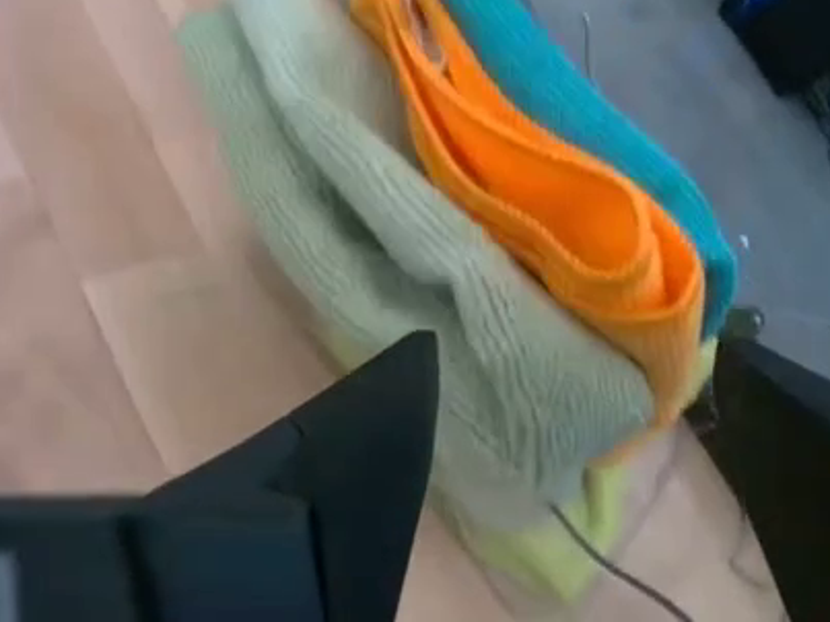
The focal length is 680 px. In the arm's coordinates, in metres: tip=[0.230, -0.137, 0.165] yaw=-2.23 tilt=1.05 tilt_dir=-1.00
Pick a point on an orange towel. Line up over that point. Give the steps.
Orange towel: at (563, 211)
Spot straight below the gripper: (284, 550)
Offset right in the image ≈ 0.009 m
Offset up in the image ≈ 0.045 m
Image right, in the arm's axes = (cos(yaw), sin(yaw)) = (cos(-2.23), sin(-2.23)) = (-0.612, -0.790)
Image up, in the arm's axes = (-sin(yaw), cos(yaw)) = (0.790, -0.612)
Move = offset right · image right + offset up · image up = 0.009 · (-0.612, -0.790) + 0.045 · (0.790, -0.612) = (0.030, -0.035) m
New position = tip + move = (0.230, -0.137) + (0.030, -0.035) = (0.260, -0.172) m
Length of the move = √(0.030² + (-0.035)²) = 0.046 m
Lined up before moving (within 0.02 m)? 0.046 ≥ 0.02, so no
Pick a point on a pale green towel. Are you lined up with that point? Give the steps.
Pale green towel: at (305, 93)
Spot straight below the gripper: (284, 550)
Offset right in the image ≈ -0.047 m (measured parallel to the ground, though from here the point appears right of the landing spot)
Offset up in the image ≈ 0.079 m
Image right, in the arm's axes = (cos(yaw), sin(yaw)) = (cos(-2.23), sin(-2.23)) = (-0.612, -0.790)
Image up, in the arm's axes = (-sin(yaw), cos(yaw)) = (0.790, -0.612)
Move = offset right · image right + offset up · image up = -0.047 · (-0.612, -0.790) + 0.079 · (0.790, -0.612) = (0.091, -0.011) m
New position = tip + move = (0.230, -0.137) + (0.091, -0.011) = (0.321, -0.148) m
Length of the move = √(0.091² + (-0.011)²) = 0.092 m
Lined up (within 0.02 m)? 0.092 ≥ 0.02, so no
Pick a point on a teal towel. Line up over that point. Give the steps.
Teal towel: at (536, 75)
Spot straight below the gripper: (284, 550)
Offset right in the image ≈ 0.001 m
Offset up in the image ≈ 0.085 m
Image right, in the arm's axes = (cos(yaw), sin(yaw)) = (cos(-2.23), sin(-2.23)) = (-0.612, -0.790)
Image up, in the arm's axes = (-sin(yaw), cos(yaw)) = (0.790, -0.612)
Move = offset right · image right + offset up · image up = 0.001 · (-0.612, -0.790) + 0.085 · (0.790, -0.612) = (0.067, -0.053) m
New position = tip + move = (0.230, -0.137) + (0.067, -0.053) = (0.297, -0.190) m
Length of the move = √(0.067² + (-0.053)²) = 0.085 m
Lined up before moving (within 0.02 m)? 0.085 ≥ 0.02, so no
